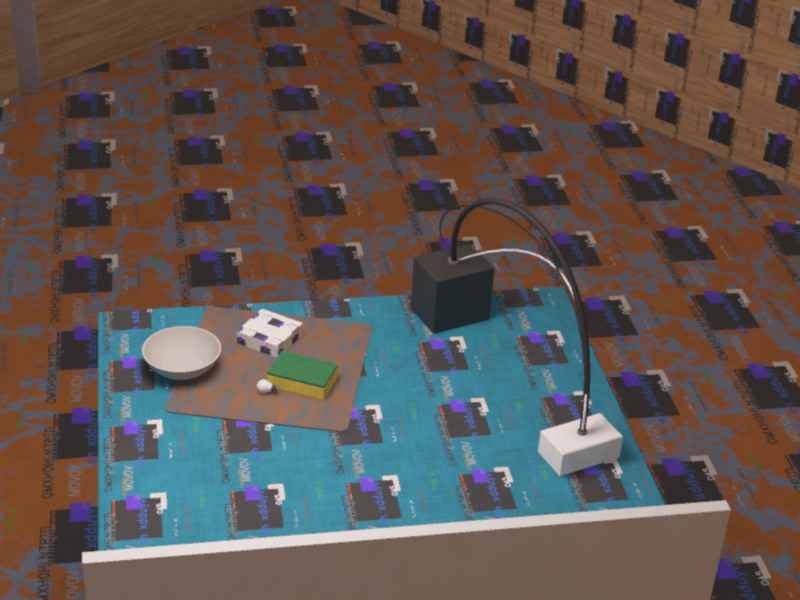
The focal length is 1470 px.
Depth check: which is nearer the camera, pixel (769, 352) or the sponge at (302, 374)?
The sponge at (302, 374), it seems.
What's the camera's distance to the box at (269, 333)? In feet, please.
Close to 8.6 feet.
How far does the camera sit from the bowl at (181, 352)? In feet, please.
The bowl at (181, 352) sits about 8.5 feet away.
